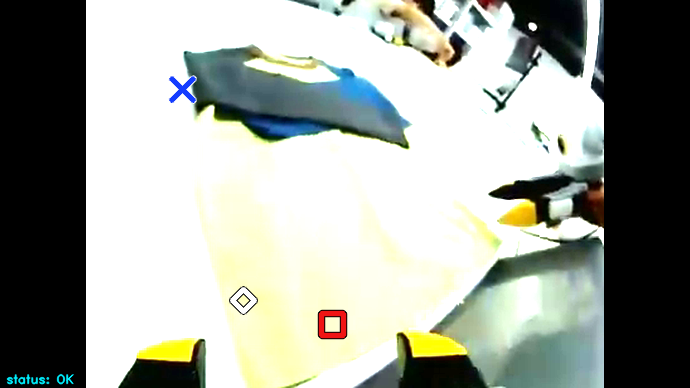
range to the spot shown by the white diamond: 14.2 cm
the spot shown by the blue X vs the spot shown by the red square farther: the spot shown by the blue X
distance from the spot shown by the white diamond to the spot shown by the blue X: 23.1 cm
